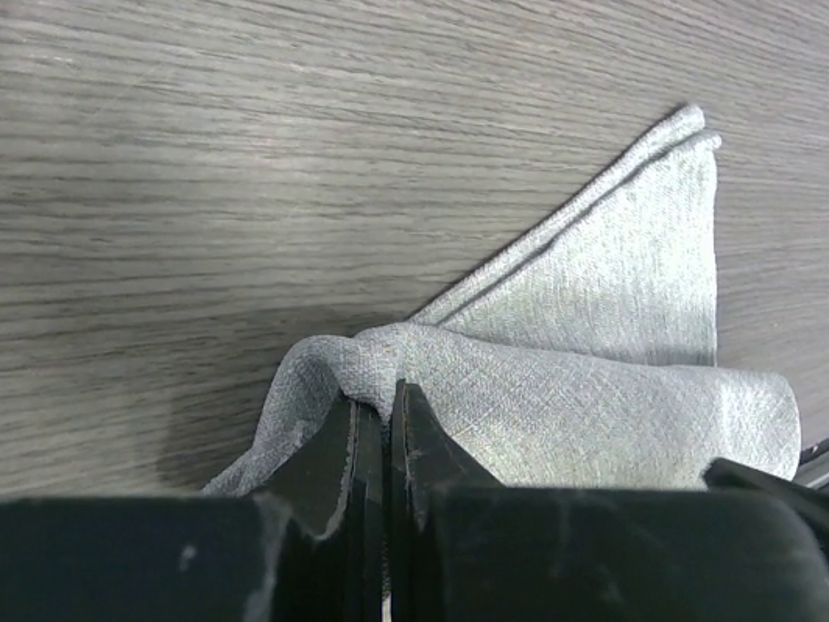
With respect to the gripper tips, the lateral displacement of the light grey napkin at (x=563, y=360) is 5.4 centimeters right.
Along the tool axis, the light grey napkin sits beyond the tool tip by 2.7 centimeters.
